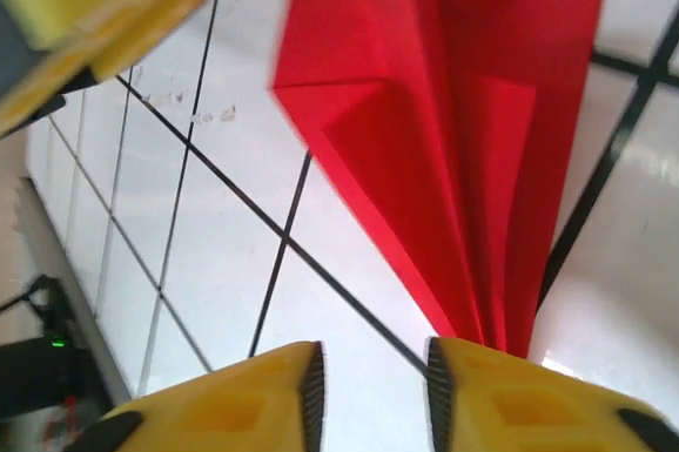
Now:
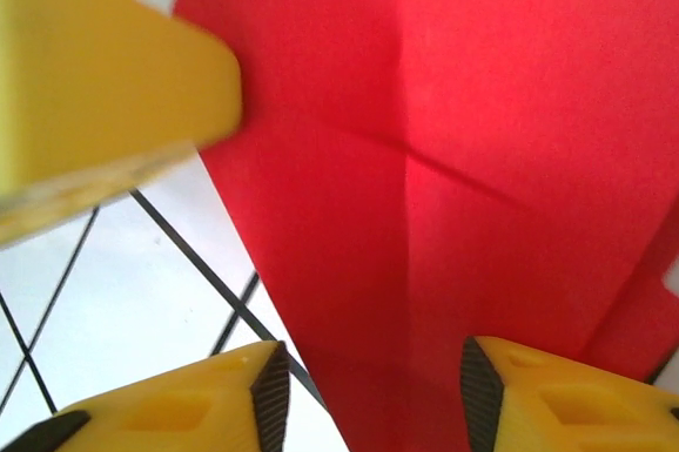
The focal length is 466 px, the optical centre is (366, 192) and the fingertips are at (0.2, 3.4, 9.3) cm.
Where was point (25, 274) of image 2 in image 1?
[146, 233]
